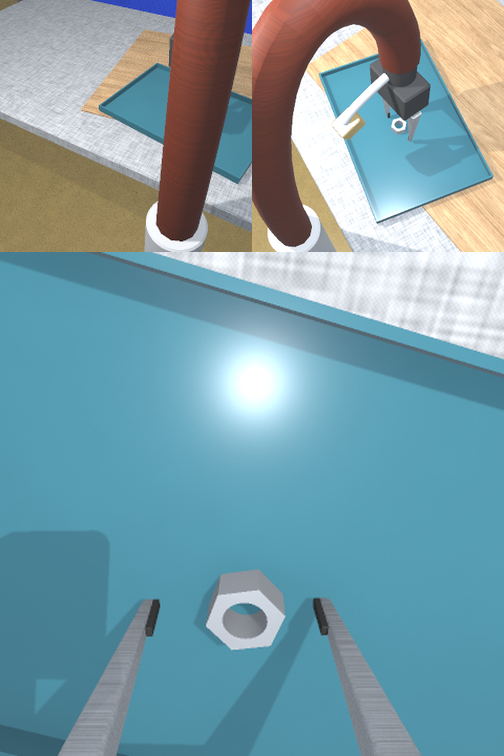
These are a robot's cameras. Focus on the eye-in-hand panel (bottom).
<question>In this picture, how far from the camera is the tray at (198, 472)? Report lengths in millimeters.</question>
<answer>Estimated at 131 millimeters.</answer>
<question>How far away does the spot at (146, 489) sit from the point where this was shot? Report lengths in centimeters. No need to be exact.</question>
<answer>13 centimeters or so.</answer>
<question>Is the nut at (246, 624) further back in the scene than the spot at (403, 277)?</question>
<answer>yes</answer>
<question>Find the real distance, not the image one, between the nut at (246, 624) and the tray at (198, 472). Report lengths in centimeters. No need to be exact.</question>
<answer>The distance is about 6 centimeters.</answer>
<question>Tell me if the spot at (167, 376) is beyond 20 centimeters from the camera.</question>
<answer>no</answer>
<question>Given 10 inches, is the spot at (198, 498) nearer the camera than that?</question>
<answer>yes</answer>
